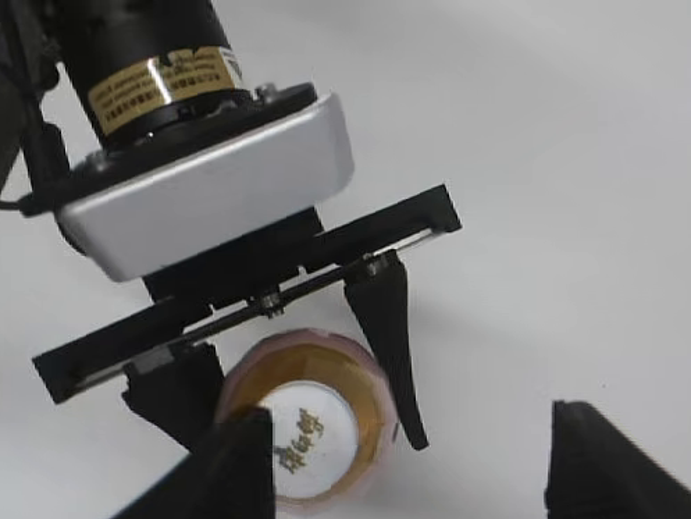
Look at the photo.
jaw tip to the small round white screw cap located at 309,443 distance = 6.0 cm
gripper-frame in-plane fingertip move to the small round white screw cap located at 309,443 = left: 2.7 cm / down: 3.0 cm
